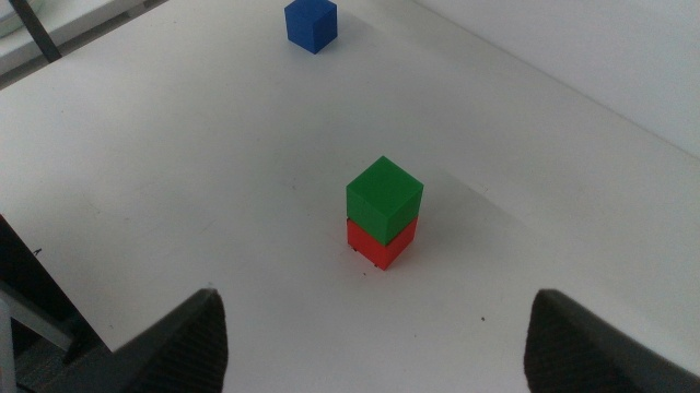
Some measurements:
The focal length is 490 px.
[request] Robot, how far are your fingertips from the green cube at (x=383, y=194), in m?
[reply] 0.31 meters.
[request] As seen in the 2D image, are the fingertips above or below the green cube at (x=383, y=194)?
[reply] Below.
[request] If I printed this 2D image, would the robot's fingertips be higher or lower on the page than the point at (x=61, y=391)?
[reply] Higher.
